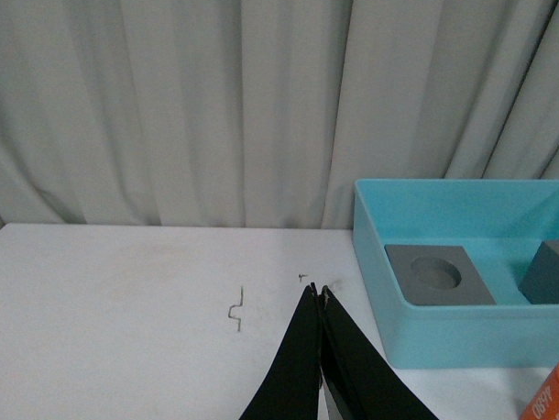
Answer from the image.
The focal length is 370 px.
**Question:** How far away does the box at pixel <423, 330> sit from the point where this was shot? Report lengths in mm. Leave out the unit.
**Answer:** 337

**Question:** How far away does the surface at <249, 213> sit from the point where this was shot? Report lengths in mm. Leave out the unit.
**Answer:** 563

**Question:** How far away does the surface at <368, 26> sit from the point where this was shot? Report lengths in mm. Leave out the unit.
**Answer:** 394

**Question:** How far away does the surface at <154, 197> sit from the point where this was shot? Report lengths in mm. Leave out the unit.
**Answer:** 551

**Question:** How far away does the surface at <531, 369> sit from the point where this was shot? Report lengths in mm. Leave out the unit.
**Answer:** 381

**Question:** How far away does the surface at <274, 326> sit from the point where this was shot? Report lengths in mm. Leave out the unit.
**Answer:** 424

